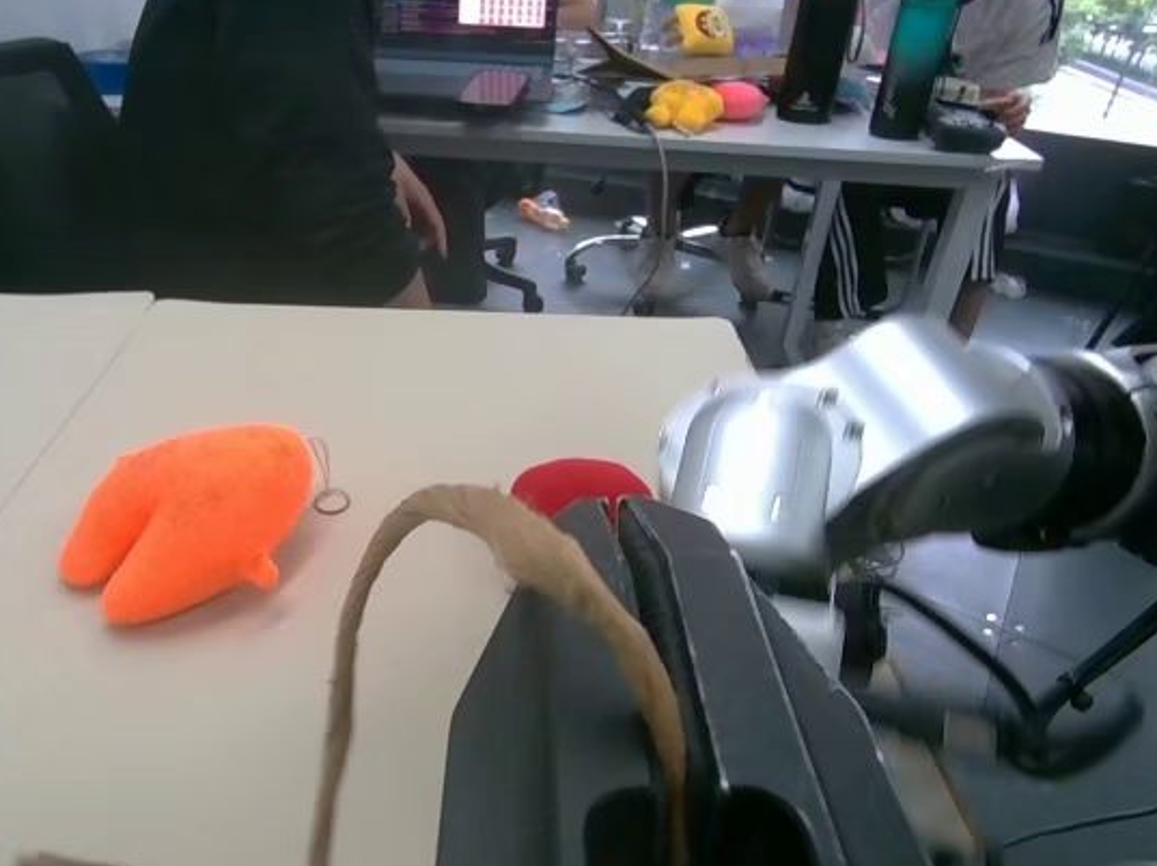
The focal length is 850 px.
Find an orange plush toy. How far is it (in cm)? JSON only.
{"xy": [188, 515], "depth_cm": 39.0}
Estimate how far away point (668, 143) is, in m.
1.053
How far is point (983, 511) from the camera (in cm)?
25.7
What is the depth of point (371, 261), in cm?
91.9
